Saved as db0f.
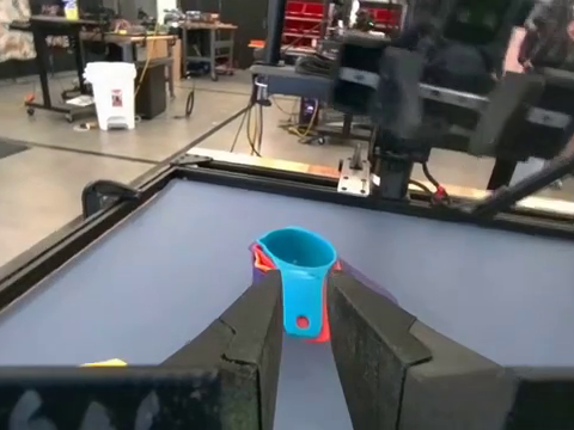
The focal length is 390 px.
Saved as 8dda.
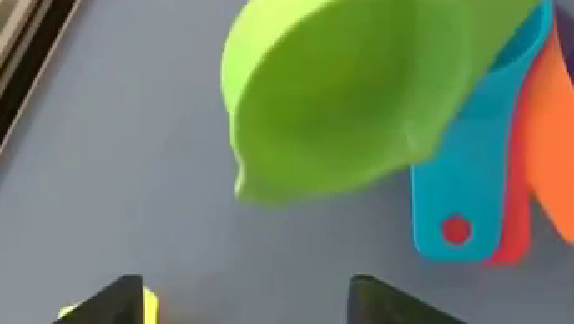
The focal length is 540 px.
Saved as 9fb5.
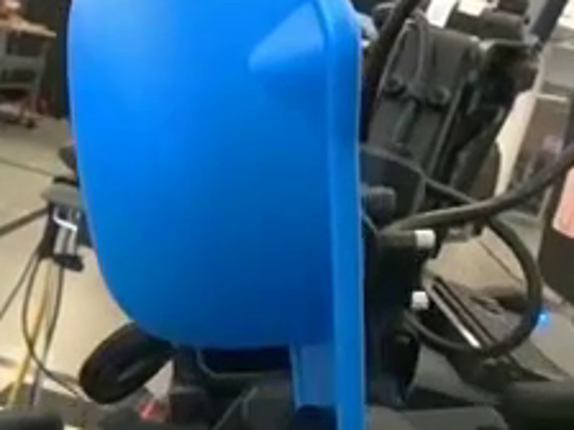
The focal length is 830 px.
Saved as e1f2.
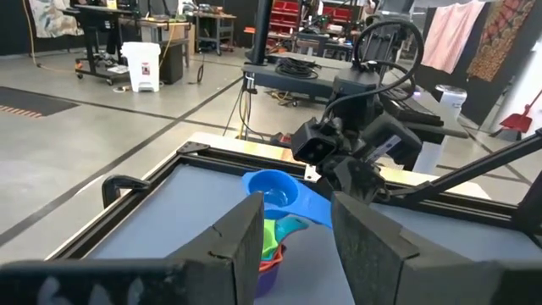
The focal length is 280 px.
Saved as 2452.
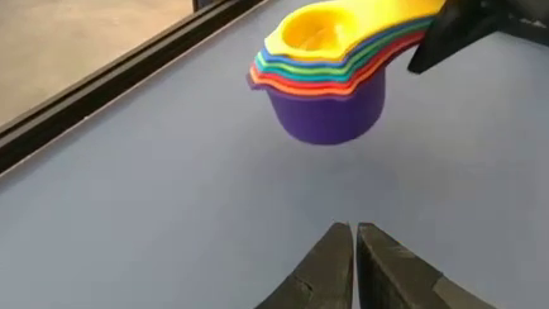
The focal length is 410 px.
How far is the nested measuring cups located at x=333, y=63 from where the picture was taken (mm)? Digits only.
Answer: 248
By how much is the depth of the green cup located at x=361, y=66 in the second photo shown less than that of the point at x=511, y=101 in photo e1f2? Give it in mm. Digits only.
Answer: 3403
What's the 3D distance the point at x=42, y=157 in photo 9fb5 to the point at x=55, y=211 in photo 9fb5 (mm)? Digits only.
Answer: 5266
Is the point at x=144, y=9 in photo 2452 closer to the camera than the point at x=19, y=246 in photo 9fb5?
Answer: Yep
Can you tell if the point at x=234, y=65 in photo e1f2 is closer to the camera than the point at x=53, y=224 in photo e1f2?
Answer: Nope
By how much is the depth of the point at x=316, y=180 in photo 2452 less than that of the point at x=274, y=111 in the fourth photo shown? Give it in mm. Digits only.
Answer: 3222
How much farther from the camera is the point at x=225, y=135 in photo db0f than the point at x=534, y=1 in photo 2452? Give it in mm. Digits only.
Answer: 3741
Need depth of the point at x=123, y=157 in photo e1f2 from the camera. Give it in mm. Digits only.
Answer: 2226
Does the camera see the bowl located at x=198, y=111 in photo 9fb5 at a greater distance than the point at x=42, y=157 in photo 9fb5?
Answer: Nope
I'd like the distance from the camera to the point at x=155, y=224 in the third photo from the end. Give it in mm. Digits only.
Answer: 101
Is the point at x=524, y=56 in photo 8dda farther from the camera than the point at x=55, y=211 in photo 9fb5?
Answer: Nope
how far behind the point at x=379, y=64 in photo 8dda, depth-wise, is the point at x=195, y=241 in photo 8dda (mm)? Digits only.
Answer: 135
